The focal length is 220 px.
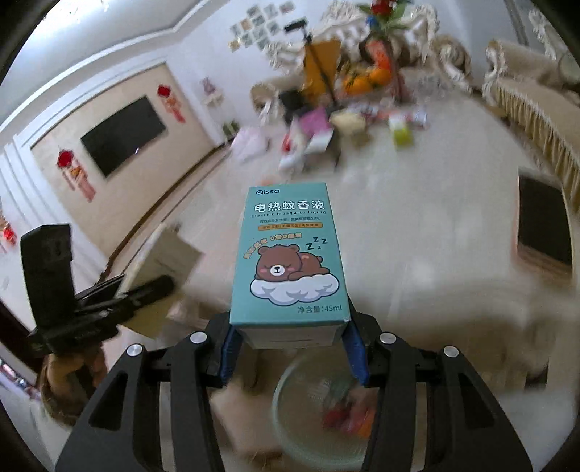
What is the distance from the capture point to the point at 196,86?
2.78m

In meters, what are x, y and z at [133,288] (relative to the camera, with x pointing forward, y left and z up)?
(0.143, 0.128, -0.040)

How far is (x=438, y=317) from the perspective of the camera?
0.430 feet

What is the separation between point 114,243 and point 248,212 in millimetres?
3068

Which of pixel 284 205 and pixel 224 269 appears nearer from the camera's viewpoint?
pixel 284 205

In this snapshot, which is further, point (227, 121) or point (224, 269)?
point (227, 121)

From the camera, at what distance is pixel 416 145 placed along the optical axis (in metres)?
0.30

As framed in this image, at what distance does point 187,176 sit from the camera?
3.13m

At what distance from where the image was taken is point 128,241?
236.7 cm

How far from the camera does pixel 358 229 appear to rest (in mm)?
226

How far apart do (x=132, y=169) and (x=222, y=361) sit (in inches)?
128.46

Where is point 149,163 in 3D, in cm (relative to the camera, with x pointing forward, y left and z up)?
(253.1, 202.9, 106.8)

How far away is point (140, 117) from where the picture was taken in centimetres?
224.1

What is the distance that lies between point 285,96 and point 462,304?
0.75m

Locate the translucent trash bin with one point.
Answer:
[318, 410]

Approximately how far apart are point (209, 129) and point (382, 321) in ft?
13.11

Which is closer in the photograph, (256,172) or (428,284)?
(428,284)

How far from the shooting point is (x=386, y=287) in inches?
6.59

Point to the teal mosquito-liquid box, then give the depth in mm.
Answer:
[288, 258], 97 mm
